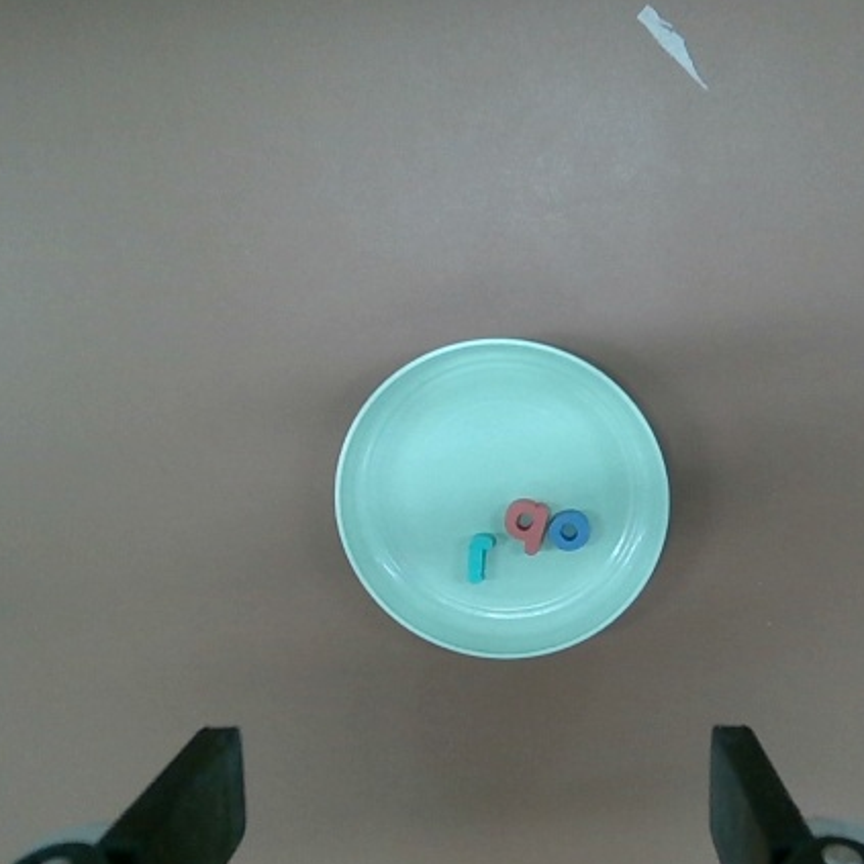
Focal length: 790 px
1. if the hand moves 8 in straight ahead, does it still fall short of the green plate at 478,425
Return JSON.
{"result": true}
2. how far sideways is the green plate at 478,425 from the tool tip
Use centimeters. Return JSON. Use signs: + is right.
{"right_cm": -2.0}
